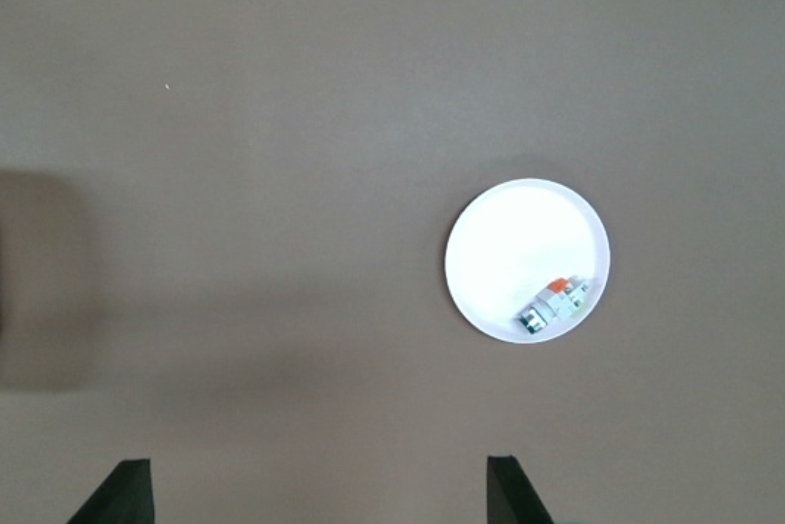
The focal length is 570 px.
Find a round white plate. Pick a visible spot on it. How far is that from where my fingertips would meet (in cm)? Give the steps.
Where the fingertips would meet: pixel (319, 468), depth ≈ 16.4 cm
Round white plate: pixel (527, 234), depth ≈ 64.0 cm
Forward = object depth - fingertip depth = 64.0 - 16.4 = 47.6 cm
Right of the fingertips ≈ 20.3 cm
Down from the fingertips ≈ -9.1 cm
Total distance = sqrt(forward^2 + right^2 + down^2) = sqrt(47.6^2 + 20.3^2 + (-9.1)^2) = 52.5 cm
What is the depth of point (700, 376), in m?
0.665
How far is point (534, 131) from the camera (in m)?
0.634
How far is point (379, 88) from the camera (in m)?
0.628
